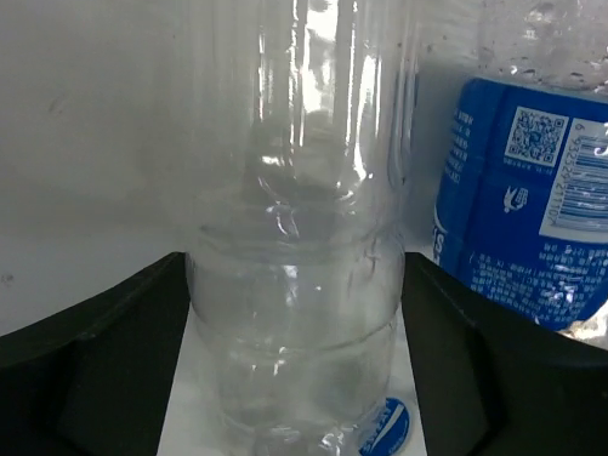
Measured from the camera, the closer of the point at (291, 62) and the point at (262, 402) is the point at (291, 62).
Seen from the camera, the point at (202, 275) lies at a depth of 6 inches.
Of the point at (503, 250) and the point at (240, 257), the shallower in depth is the point at (503, 250).
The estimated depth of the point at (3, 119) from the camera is 6 inches.
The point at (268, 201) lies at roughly 6 inches from the camera.
